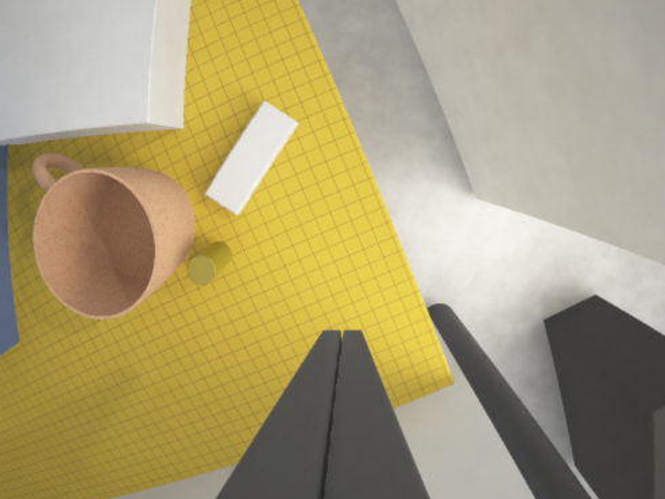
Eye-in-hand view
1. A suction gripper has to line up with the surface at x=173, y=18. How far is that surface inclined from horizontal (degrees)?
Approximately 90°
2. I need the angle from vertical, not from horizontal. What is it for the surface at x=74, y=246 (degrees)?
Approximately 2°
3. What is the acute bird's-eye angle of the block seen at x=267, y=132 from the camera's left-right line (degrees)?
Approximately 56°
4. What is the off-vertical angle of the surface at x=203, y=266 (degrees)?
Approximately 89°
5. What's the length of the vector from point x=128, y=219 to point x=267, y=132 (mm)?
Approximately 124 millimeters
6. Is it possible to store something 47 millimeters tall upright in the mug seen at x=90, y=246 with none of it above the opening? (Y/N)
Y
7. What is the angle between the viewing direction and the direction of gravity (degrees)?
Approximately 12°
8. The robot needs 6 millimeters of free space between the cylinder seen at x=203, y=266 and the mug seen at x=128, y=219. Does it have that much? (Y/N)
Y
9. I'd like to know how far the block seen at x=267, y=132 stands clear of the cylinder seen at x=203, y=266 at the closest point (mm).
Approximately 26 millimeters
